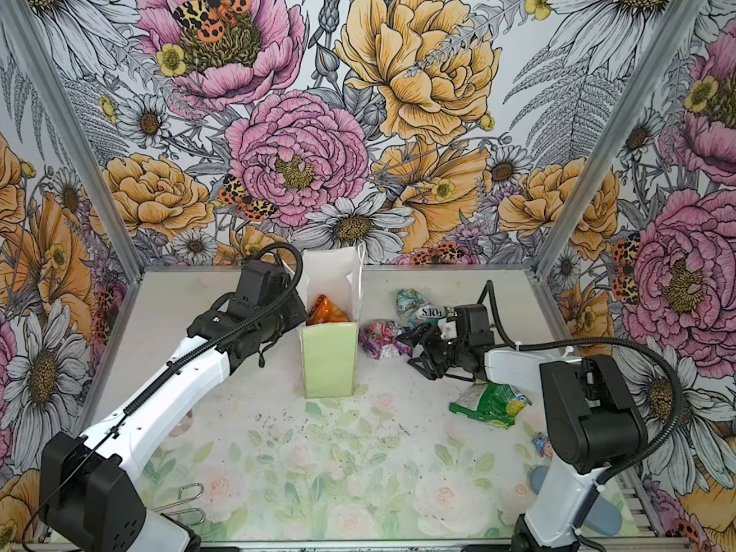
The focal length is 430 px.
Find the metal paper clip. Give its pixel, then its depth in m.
(169, 507), 0.826 m
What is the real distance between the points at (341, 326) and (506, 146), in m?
0.614
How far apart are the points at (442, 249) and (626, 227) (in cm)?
44.3
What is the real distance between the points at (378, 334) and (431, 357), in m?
0.156
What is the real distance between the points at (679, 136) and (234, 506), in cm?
110.4
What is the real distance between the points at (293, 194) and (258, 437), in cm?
59.4
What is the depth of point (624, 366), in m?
0.952
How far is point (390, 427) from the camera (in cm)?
93.2
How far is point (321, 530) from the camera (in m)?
0.799
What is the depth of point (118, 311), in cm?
119.9
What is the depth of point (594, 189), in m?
1.037
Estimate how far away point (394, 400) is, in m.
0.974
